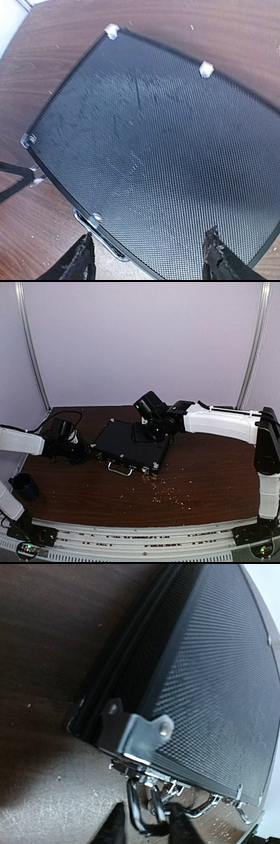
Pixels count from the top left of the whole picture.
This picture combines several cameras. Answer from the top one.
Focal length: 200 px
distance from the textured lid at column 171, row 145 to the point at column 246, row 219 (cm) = 10
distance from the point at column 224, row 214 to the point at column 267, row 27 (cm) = 30
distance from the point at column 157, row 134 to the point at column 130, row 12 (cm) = 27
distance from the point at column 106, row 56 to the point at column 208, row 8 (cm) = 21
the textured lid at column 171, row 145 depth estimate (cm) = 18
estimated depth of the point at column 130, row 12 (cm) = 32
